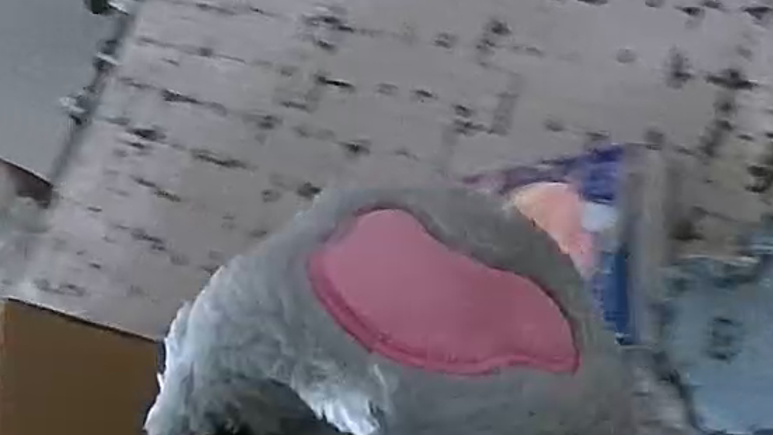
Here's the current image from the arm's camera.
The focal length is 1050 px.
Nudging the grey plush so it sits nearer the image's vertical centre line means moving it which way, right or left? Answer: Right.
After flipping this image so top swaps with bottom, is the grey plush on the left or right? Answer: Left.
